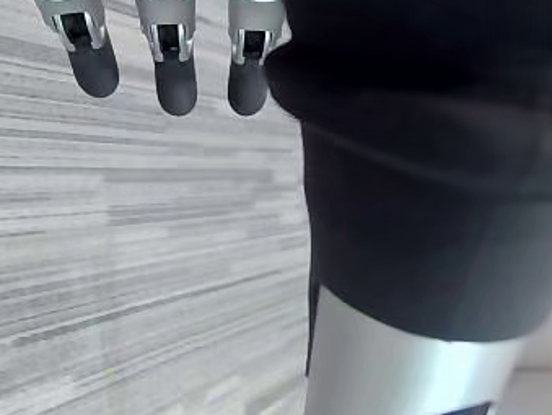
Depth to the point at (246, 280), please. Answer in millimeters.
1024 mm
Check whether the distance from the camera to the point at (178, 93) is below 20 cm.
Yes
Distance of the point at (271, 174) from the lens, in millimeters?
1150 mm
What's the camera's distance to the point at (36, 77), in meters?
0.677 m
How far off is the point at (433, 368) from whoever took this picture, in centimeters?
8.0 cm
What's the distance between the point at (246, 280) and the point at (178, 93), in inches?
34.5 in
